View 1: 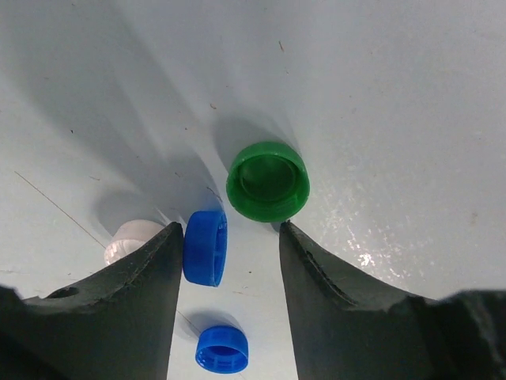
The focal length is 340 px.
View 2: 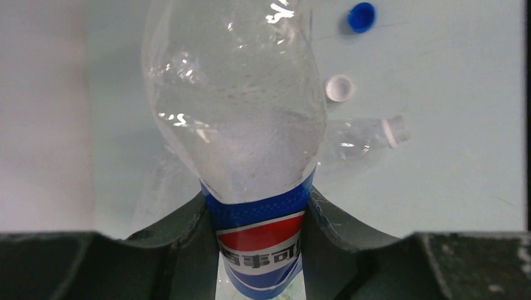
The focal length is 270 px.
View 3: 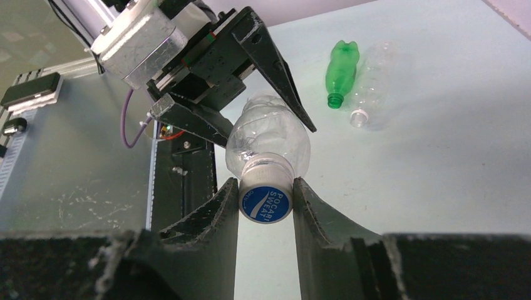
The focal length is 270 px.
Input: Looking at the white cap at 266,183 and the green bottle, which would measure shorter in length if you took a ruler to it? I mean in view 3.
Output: The white cap.
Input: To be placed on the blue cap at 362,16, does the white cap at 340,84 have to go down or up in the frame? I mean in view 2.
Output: Up.
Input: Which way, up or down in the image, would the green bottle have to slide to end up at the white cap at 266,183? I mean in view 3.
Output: Down.
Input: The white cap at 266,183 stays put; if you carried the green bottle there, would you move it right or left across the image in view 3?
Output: Left.
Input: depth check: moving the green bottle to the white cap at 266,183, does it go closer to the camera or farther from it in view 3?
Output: Closer.
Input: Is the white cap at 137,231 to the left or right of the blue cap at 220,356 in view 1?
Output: Left.
